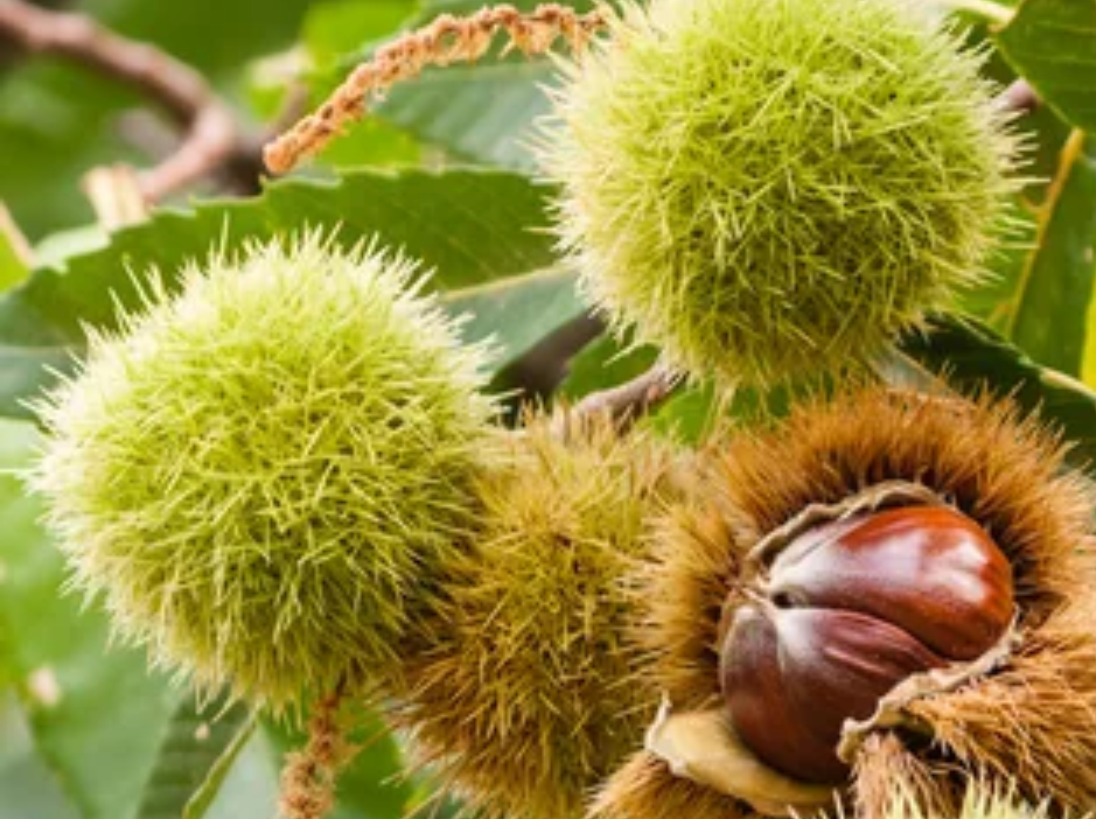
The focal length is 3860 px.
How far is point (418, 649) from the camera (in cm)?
56.9
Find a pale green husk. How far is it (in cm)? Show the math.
Location: (779, 169)
Edges: (555, 176), (1010, 155)
Apparent size = √((1010 − 555)² + (176 − 155)²) = 455 px
Physical size ≈ 6.4 cm
Depth = focal length × physical size ÷ apparent size = 3860 × 6.4 ÷ 455 = 54.3 cm
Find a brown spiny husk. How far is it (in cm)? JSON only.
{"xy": [929, 715], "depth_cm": 51.3}
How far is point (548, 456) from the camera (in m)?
0.571
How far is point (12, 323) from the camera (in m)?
0.627
